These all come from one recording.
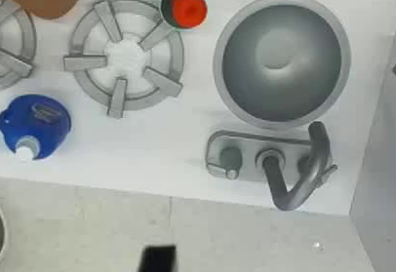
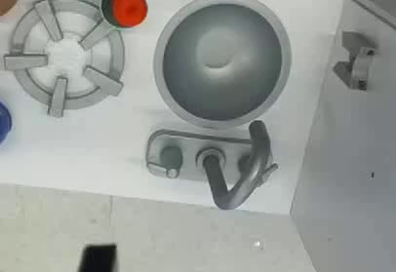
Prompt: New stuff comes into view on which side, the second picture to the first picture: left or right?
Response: left

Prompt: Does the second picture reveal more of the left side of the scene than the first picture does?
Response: no

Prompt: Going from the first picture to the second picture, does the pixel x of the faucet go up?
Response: no

